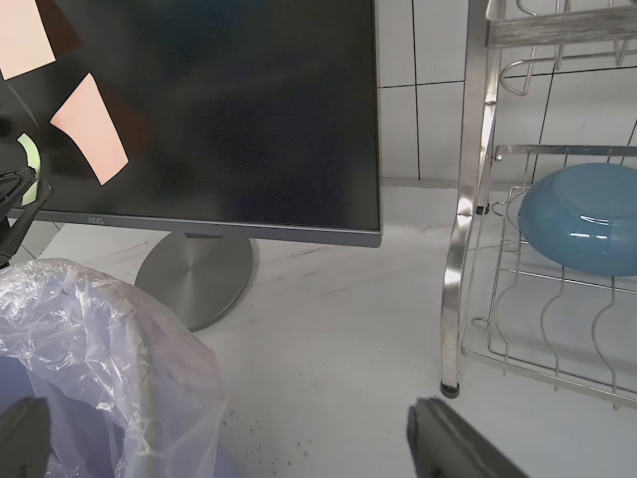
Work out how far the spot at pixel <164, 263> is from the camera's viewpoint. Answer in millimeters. Maybe 591 millimeters.
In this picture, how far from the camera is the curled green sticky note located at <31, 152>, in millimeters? The camera is 330 millimeters from the curled green sticky note located at <31, 152>.
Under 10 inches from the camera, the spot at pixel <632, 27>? Yes.
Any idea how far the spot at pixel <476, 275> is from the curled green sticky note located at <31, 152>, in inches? Around 20 inches.
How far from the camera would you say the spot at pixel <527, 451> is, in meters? I'd say 0.38 meters.
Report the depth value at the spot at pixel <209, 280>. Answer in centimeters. About 55 centimeters from the camera.
